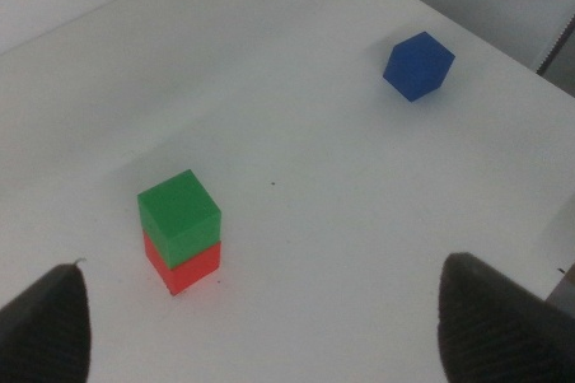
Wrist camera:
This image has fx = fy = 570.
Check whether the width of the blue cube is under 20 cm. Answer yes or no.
yes
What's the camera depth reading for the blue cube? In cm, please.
63.8
